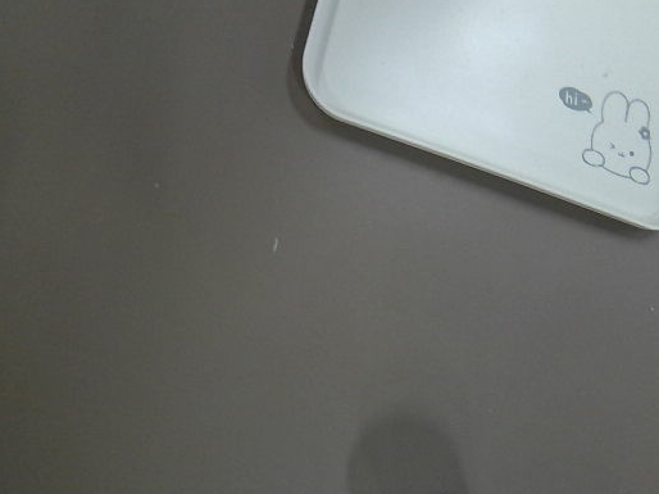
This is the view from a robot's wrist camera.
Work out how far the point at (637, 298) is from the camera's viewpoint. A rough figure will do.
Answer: It's roughly 448 millimetres from the lens.
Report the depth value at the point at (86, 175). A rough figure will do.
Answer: Roughly 351 millimetres from the viewpoint.
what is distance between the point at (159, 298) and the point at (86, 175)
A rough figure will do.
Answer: That's roughly 85 millimetres.
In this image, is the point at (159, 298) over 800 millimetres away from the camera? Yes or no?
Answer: no
